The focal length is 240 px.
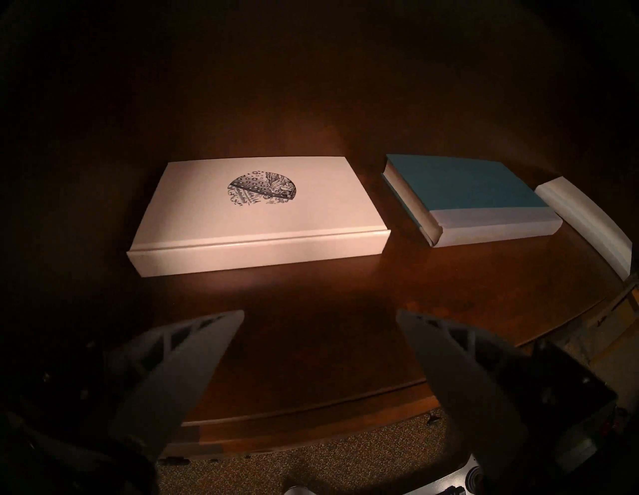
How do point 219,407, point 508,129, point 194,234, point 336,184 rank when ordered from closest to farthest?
point 219,407 → point 194,234 → point 336,184 → point 508,129

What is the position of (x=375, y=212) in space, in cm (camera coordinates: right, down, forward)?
(6.0, -3.8, 25.2)

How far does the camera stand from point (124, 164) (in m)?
0.217

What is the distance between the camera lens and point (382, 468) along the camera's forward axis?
671 mm

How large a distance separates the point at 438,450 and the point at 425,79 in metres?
1.049

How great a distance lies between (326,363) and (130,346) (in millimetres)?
136

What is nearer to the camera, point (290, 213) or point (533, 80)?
point (290, 213)

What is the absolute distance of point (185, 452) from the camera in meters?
0.132

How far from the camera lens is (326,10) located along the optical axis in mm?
204

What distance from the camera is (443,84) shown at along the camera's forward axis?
0.283 m

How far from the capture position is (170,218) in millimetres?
215

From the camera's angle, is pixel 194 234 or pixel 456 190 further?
pixel 456 190

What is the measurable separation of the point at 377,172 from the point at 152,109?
0.308 m

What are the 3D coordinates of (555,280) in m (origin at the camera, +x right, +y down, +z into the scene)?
(0.296, 0.040, 0.255)

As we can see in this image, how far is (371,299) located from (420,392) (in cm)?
8.2

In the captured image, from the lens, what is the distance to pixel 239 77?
0.784ft

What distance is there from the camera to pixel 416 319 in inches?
3.75

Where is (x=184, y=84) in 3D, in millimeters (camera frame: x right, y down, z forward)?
(-146, -178, 231)

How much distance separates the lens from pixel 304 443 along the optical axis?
0.149 m

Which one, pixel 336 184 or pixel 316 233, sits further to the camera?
pixel 336 184

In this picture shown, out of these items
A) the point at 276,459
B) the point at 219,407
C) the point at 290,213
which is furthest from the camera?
the point at 276,459

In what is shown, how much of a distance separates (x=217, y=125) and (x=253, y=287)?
20.2 centimetres

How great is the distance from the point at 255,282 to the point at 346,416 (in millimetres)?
127
